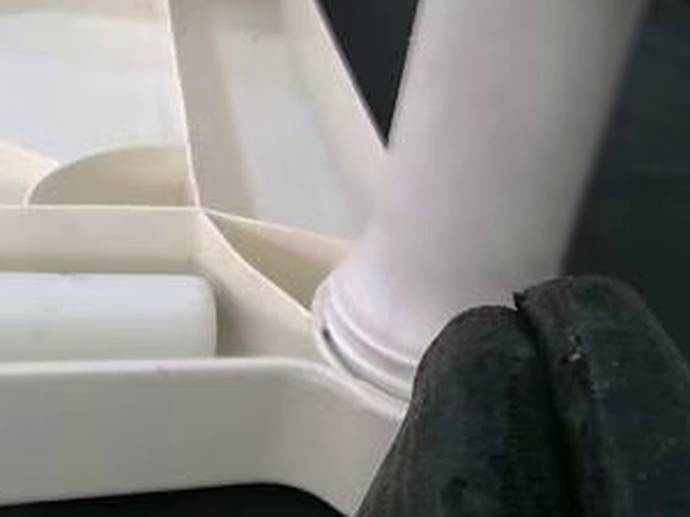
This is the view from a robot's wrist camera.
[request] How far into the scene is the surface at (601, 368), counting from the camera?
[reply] 7.0 centimeters.
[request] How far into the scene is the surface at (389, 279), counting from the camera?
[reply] 16.3 centimeters.
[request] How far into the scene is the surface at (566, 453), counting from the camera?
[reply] 6.7 centimeters.
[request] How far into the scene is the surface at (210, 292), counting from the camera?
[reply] 19.6 centimeters.
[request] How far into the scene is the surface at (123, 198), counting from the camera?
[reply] 21.9 centimeters.
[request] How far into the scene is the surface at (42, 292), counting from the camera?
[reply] 19.1 centimeters.
